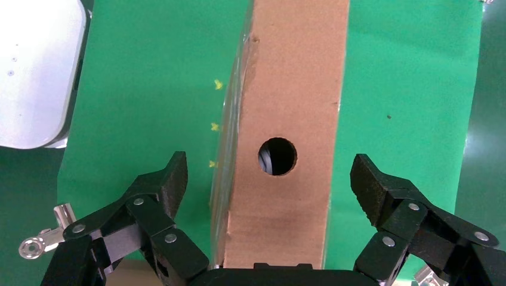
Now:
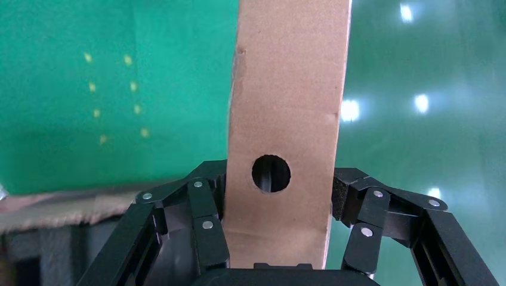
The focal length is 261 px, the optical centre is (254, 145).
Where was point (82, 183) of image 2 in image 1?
hidden
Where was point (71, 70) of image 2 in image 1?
[191, 103]
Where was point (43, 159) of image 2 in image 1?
hidden
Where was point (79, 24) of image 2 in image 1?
[214, 41]
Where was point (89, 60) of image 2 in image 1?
[216, 91]
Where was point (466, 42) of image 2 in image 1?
out of view
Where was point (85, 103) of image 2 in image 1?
[199, 150]
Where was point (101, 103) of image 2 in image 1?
[218, 153]
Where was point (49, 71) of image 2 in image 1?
[166, 101]
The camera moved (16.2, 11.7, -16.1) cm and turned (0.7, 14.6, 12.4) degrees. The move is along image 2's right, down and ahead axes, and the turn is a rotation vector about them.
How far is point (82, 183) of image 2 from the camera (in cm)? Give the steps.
Match in image 1: hidden, so can't triangulate
Depth by eye ≈ 48.2 cm
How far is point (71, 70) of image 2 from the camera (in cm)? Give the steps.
Match in image 1: (191, 103)
Lens distortion: small
Corrected for the turn = (191, 103) rotated by (-0.7, -14.6, -12.4) degrees = (107, 126)
Parallax in y = 126 − 70 = 56 px
Pixels from centre = 126 − 145 = -19 px
Depth = (focal length × move down − pixels from centre × move ahead) / parallax = (261 × 11.7 − (-19) × (-16.1)) / 56 = (3053.7 − 305.9) / 56 = 2747.8 / 56 = 49.1 cm
